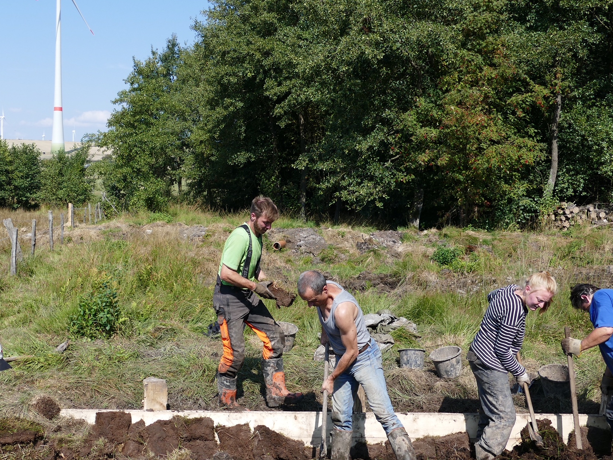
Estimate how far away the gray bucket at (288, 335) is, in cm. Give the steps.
Opposite edges: (281, 321), (288, 351)
Physical span: about 36.9 cm
Span in pixels = sqrt((288 - 281)^2 + (351 - 321)^2) = 31 px
Focal length: about 570 px
Depth = focal length * physical span / span in pixels = 570 * 36.9 / 31 = 678.5 cm
